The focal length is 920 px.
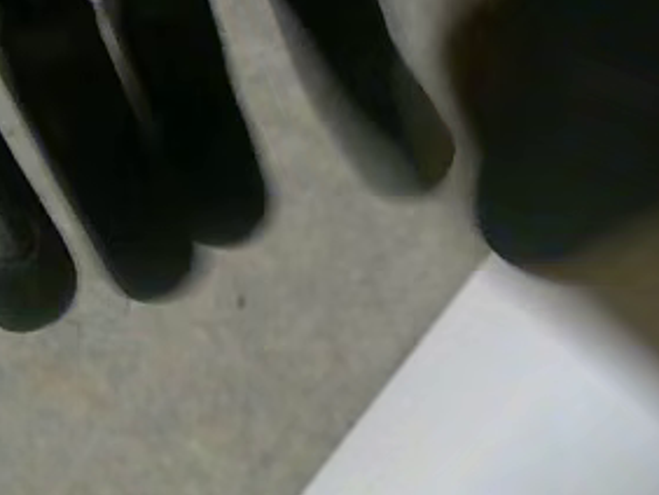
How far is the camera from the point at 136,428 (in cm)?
52.7

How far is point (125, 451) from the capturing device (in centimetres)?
52.7

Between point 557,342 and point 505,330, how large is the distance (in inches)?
1.67

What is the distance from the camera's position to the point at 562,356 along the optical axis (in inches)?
17.47

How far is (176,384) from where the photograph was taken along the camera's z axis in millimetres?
530

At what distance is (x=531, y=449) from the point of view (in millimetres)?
418

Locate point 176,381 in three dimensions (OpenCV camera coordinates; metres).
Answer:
(-0.090, 0.079, 0.530)

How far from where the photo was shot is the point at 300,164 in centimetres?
53.4

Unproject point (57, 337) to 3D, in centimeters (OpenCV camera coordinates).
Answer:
(-15.6, 5.2, 51.5)

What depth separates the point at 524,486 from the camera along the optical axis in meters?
0.406

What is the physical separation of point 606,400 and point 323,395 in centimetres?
19.2

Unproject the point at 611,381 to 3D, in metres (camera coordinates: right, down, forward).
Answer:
(0.123, 0.059, 0.407)

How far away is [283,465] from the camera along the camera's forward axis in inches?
21.46

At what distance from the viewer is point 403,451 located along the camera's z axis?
0.493m
